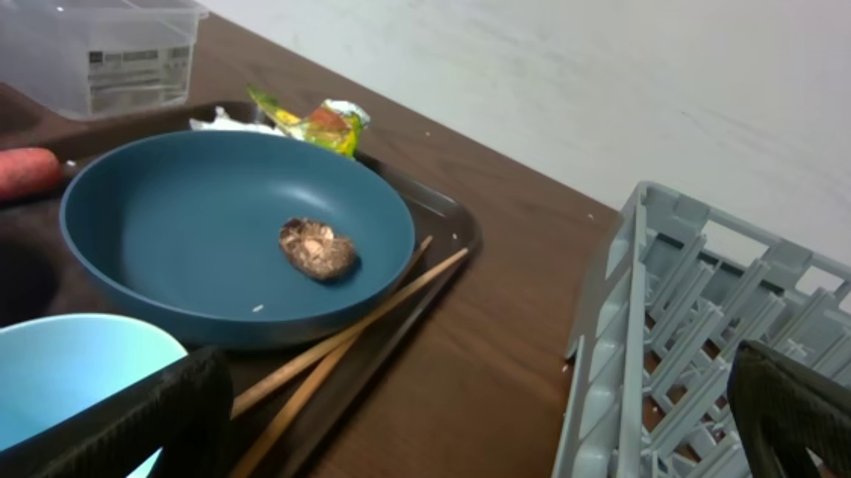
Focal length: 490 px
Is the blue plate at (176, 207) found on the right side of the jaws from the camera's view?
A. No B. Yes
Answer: A
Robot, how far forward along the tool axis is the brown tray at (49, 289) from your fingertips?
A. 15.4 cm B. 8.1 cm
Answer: A
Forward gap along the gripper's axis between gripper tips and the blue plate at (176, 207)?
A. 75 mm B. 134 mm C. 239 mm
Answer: C
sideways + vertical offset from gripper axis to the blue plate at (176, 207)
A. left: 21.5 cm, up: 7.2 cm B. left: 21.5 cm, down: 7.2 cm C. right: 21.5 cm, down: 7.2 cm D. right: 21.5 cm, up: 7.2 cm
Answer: B
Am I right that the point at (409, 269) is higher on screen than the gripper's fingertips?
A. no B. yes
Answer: B
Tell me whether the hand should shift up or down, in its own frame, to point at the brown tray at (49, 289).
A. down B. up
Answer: A
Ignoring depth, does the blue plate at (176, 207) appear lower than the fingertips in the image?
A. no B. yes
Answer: A
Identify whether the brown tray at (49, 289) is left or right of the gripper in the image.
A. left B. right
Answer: A
